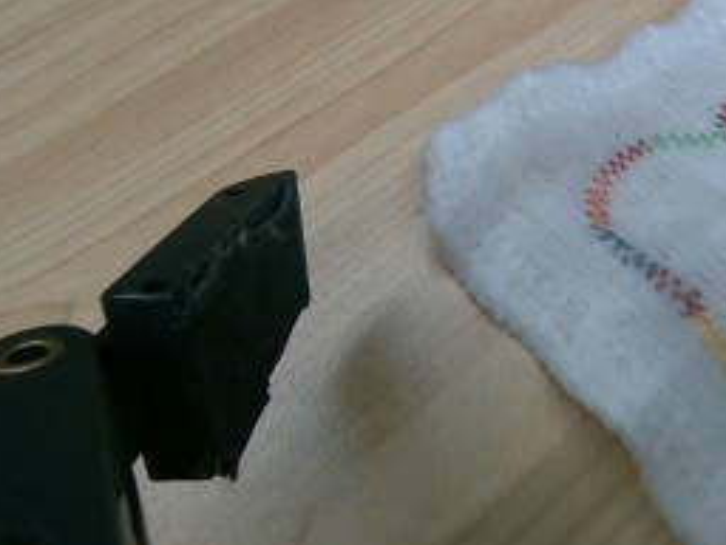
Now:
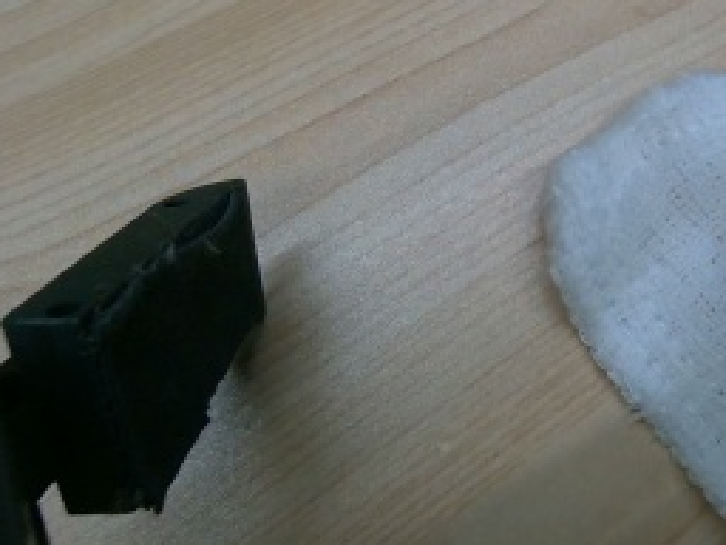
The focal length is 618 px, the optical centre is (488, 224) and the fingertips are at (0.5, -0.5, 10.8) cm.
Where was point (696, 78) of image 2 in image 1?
[558, 65]
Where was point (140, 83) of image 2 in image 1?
[105, 138]
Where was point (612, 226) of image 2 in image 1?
[472, 182]
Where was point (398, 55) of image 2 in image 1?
[313, 92]
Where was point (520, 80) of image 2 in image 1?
[413, 102]
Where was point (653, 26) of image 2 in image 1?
[526, 44]
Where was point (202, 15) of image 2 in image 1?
[154, 77]
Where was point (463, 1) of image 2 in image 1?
[366, 40]
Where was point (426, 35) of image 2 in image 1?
[337, 73]
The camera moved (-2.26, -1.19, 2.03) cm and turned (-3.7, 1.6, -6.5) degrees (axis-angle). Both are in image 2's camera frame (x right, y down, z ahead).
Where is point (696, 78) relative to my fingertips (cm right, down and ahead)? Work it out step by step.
In image 1: (558, 65)
Lens distortion: small
With the camera's turn undone = (558, 65) rotated by (3.7, -1.6, 6.5) degrees = (562, 31)
Disparity in x = 562 - 696 = -134 px
Pixels from centre = 562 - 488 = 74 px
Depth = (focal length · move right - pixels from centre · move ahead) / disparity = (618 · (-2.26) - 74 · 2.03) / (-134) = (-1396.68 - 150.22) / (-134) = -1546.9 / (-134) = 11.5 cm
Right of the camera = (x - centre x) · depth / focal length = (696 - 488) · 11.5 / 618 = 3.9 cm
Down from the camera = (y - centre y) · depth / focal length = (78 - 224) · 11.5 / 618 = -2.7 cm
From the fingertips = (right, down, depth) - fingertips = (3.9, -2.7, 11.5) - (0.5, -0.5, 10.8) = (3.4, -2.2, 0.7) cm
Between the fingers? no
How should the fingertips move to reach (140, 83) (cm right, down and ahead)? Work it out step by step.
In image 1: (105, 138)
Lens distortion: small
With the camera's turn undone = (105, 138) rotated by (3.7, -1.6, 6.5) degrees = (90, 50)
Disparity in x = 90 - 140 = -50 px
Pixels from centre = 90 - 488 = -398 px
Depth = (focal length · move right - pixels from centre · move ahead) / disparity = (618 · (-2.26) - (-398) · 2.03) / (-50) = (-1396.68 - (-807.94)) / (-50) = -588.74 / (-50) = 11.8 cm
Right of the camera = (x - centre x) · depth / focal length = (140 - 488) · 11.8 / 618 = -6.6 cm
Down from the camera = (y - centre y) · depth / focal length = (83 - 224) · 11.8 / 618 = -2.7 cm
From the fingertips = (right, down, depth) - fingertips = (-6.6, -2.7, 11.8) - (0.5, -0.5, 10.8) = (-7.1, -2.2, 1.0) cm
Between the fingers? no
